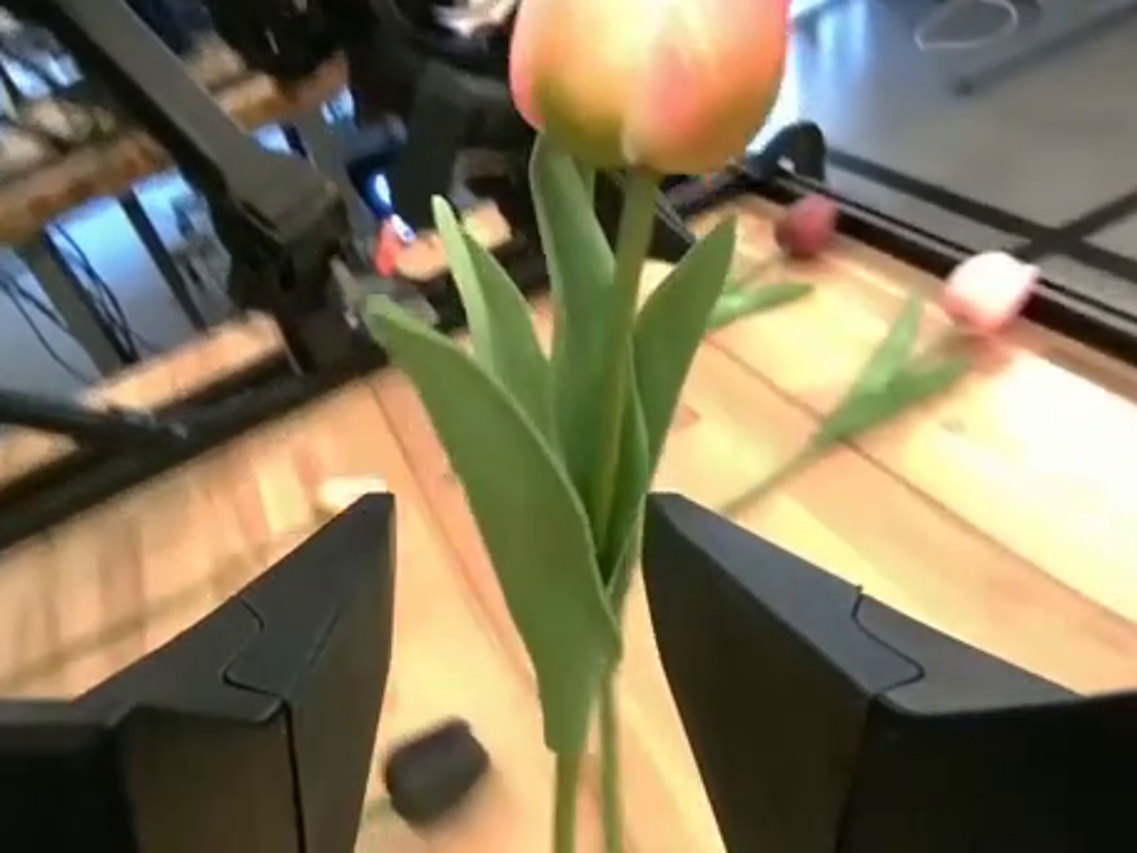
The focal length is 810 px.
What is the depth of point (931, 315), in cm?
48.9
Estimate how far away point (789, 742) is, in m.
0.071
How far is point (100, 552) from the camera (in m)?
0.565
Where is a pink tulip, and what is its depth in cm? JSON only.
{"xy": [649, 46], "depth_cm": 12.7}
